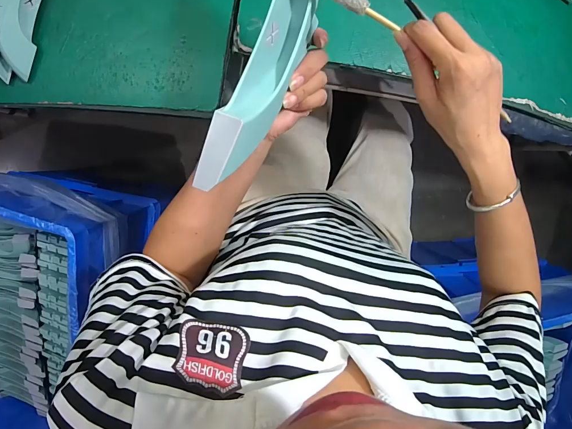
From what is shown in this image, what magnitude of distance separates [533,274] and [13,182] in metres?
0.939

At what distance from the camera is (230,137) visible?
9.35 inches

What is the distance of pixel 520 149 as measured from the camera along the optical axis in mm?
1033

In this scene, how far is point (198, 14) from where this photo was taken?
40.4 cm

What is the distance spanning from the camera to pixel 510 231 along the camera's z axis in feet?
0.972

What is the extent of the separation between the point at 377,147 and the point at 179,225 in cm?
44.4

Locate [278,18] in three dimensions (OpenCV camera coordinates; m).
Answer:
(-0.003, -0.158, 0.252)

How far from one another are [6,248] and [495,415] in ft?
3.159

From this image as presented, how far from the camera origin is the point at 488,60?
22.5 cm

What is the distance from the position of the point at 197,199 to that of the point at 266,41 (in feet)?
0.599

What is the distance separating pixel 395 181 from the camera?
64.7 cm

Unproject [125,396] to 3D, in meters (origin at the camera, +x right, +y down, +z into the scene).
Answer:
(-0.089, 0.106, 0.164)

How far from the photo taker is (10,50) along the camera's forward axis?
355mm

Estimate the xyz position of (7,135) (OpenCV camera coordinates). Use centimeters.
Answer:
(-115.7, -31.7, 108.8)

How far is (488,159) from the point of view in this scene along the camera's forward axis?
0.263 metres

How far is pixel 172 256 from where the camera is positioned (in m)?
0.367
